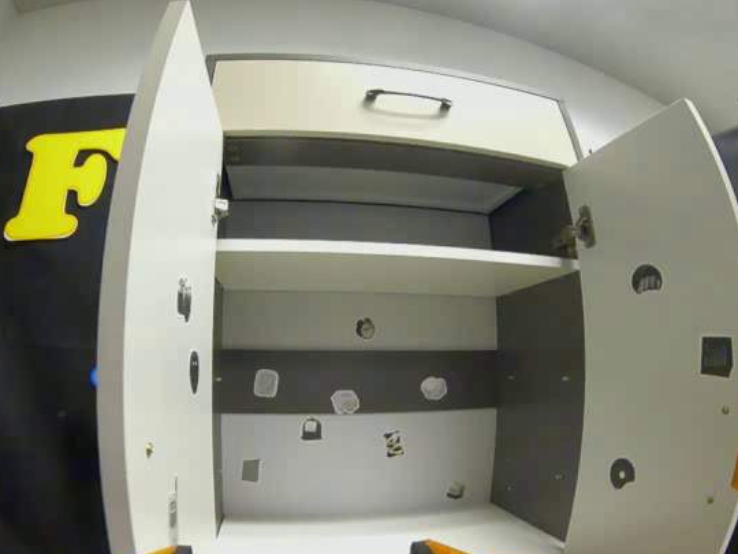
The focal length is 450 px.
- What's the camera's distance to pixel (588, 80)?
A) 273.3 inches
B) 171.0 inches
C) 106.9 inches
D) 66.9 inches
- D
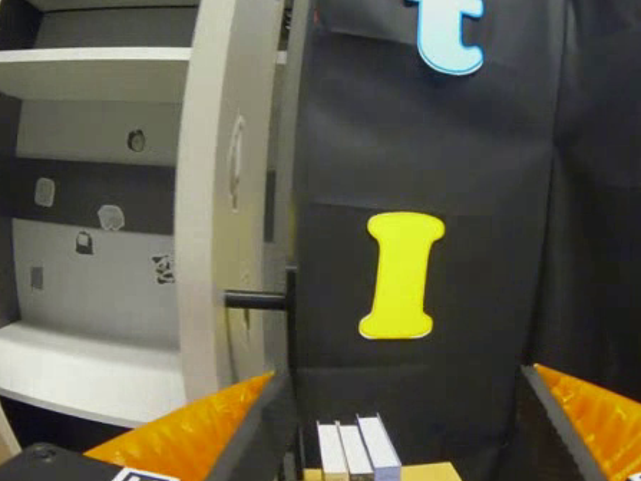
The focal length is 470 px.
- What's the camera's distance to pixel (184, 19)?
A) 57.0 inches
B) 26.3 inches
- B
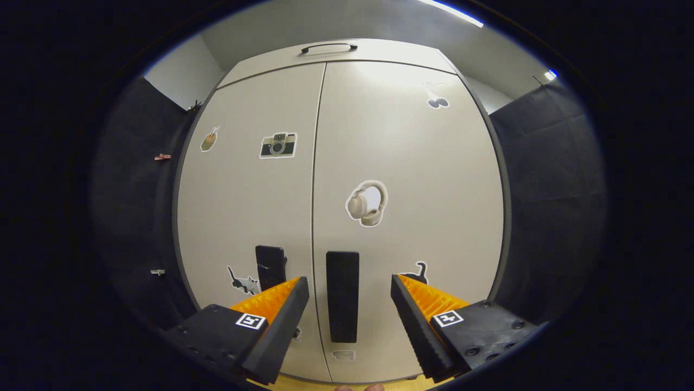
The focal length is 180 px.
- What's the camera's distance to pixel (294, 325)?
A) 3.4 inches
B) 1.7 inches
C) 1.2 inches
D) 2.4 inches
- A
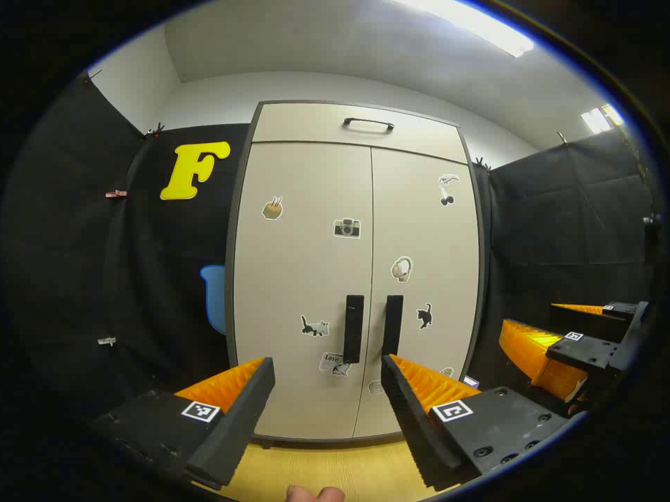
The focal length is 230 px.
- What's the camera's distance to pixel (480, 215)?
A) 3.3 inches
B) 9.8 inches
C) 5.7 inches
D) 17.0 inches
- D
